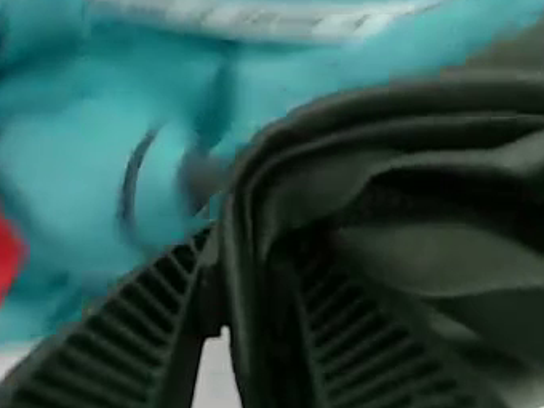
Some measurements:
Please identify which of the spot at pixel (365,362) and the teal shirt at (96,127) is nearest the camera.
I'd say the spot at pixel (365,362).
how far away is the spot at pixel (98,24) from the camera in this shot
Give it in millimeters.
Close to 225 millimeters.
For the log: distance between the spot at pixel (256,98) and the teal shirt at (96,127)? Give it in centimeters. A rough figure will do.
Somewhere around 5 centimeters.
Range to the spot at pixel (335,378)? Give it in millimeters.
Somewhere near 94 millimeters.
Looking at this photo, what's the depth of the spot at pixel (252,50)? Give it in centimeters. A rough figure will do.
It's 21 centimeters away.
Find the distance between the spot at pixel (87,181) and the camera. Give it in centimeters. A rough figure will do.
The camera is 20 centimeters from the spot at pixel (87,181).
